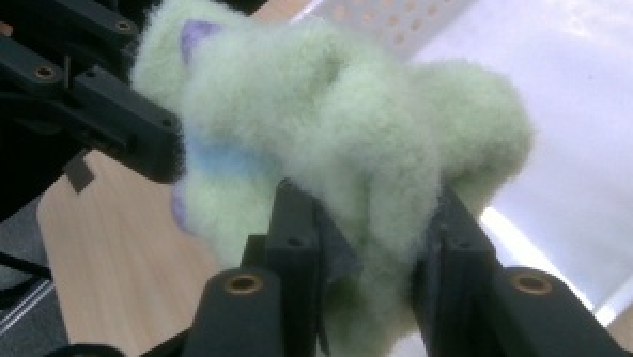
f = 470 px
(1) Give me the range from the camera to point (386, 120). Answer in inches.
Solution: around 3.0 inches
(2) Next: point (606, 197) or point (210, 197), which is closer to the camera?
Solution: point (210, 197)
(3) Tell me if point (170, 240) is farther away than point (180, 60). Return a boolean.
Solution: true
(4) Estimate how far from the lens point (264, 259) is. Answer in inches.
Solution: around 3.1 inches
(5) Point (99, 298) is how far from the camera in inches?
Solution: around 12.9 inches
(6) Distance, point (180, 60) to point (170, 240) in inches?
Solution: around 8.5 inches
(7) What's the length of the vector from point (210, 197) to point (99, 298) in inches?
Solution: around 10.4 inches
